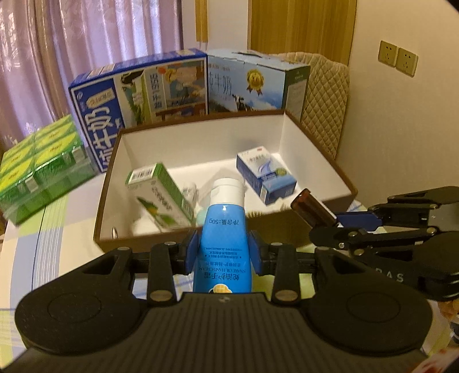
### After a left-right flip of the image, is the brown bottle @ column 313, row 211 to the right or left of the white cap @ column 227, row 190?
A) left B) right
A

### A sideways reach starts at the brown bottle @ column 313, row 211 and ends at the small white-capped blue bottle @ column 222, row 270. Which image direction is that, right or left?
A) right B) left
B

